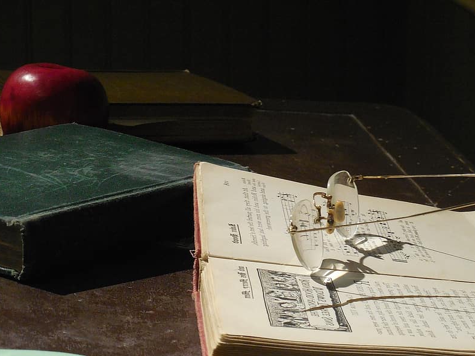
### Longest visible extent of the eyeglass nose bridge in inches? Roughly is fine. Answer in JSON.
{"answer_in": 1}

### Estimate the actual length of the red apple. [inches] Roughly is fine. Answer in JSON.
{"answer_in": 3}

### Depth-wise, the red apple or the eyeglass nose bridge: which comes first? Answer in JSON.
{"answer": "eyeglass nose bridge"}

